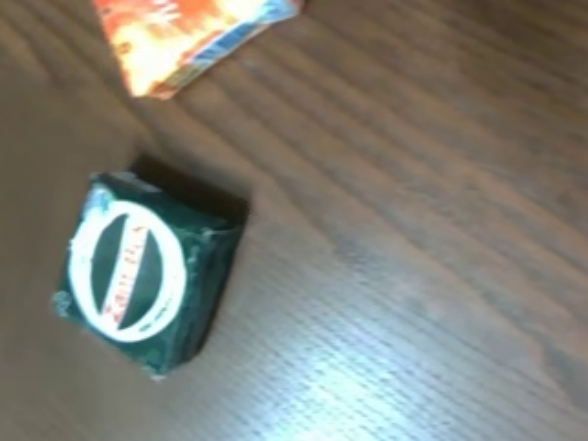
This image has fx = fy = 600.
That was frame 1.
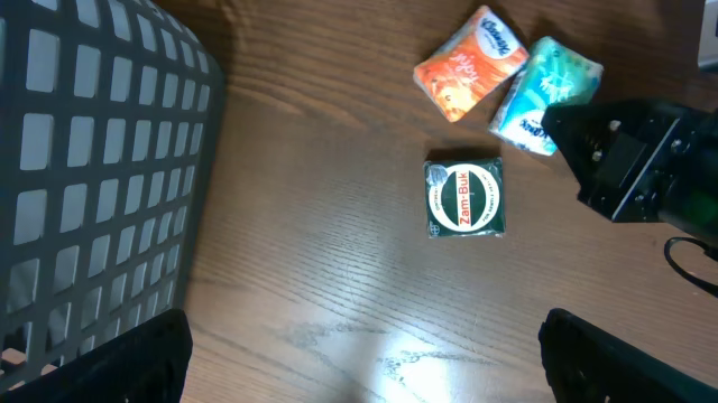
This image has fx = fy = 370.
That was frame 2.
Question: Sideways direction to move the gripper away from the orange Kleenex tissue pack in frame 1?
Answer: right

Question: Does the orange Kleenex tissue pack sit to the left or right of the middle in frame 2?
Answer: right

